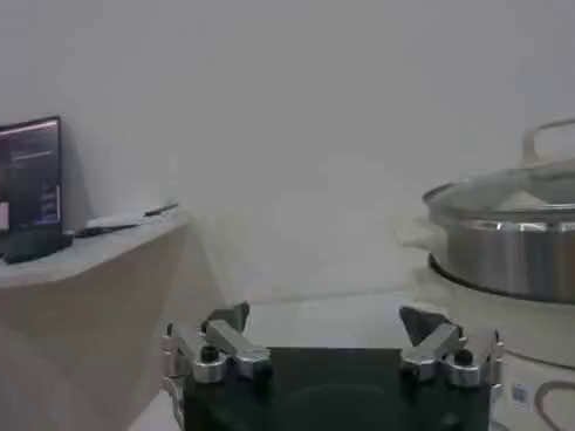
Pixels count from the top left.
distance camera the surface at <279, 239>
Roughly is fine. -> around 38cm
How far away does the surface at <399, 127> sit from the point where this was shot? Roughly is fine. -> around 36cm
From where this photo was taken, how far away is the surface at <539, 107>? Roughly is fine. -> around 34cm
